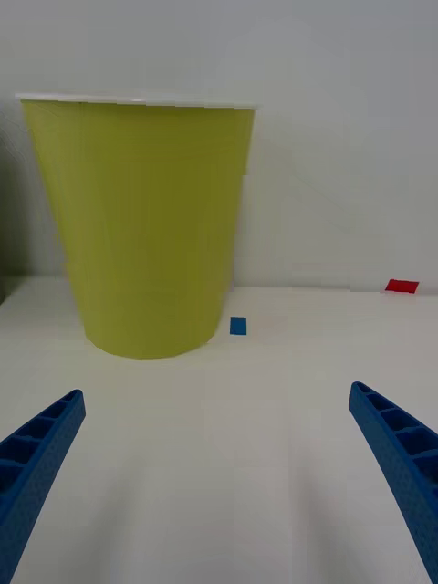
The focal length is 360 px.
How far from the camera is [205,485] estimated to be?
24.3 centimetres

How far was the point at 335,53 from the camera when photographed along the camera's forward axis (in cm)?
37.2

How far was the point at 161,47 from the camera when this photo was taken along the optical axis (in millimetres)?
372

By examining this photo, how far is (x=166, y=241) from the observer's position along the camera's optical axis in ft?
0.959

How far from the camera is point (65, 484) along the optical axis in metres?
0.239

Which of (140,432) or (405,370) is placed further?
(405,370)

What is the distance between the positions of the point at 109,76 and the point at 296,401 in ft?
1.271

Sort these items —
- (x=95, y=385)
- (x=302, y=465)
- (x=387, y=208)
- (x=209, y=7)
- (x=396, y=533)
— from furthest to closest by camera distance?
(x=387, y=208) → (x=209, y=7) → (x=95, y=385) → (x=302, y=465) → (x=396, y=533)

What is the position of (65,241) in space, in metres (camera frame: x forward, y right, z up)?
(0.316, -0.135, 0.046)

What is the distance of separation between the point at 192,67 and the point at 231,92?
0.049 meters

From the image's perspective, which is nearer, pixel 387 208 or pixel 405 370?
pixel 405 370

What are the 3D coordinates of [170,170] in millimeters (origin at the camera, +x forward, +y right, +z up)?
(260, -35, 89)

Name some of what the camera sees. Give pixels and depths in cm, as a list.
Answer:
- light green bin (146, 223): 27.9 cm

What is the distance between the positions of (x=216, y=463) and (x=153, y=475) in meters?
0.045

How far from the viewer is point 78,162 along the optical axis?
257 mm

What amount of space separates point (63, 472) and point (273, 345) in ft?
0.756

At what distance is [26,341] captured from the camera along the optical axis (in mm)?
373

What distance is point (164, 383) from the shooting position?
0.328m
